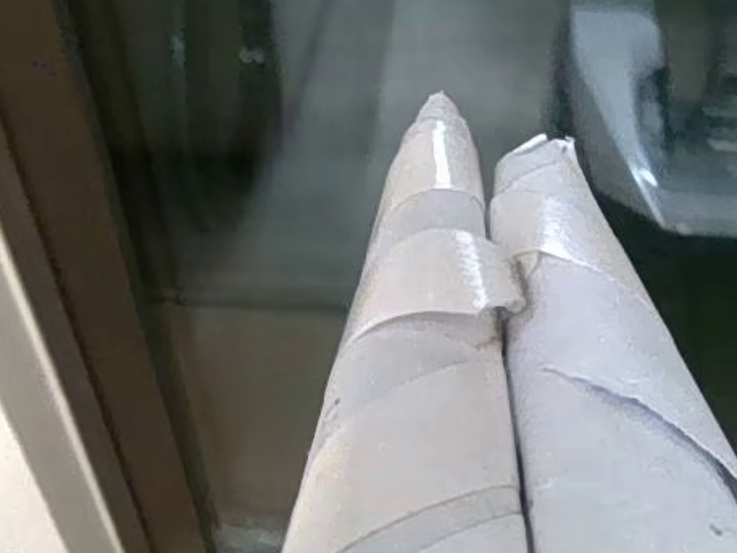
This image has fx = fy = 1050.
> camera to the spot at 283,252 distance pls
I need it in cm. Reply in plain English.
In this image, the depth of the spot at 283,252 is roughly 94 cm.
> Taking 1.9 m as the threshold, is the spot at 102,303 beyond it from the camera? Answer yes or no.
No.
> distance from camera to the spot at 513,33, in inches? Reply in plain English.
Measured from the camera, the spot at 513,33 is 30 in away.
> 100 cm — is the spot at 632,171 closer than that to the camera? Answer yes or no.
Yes.
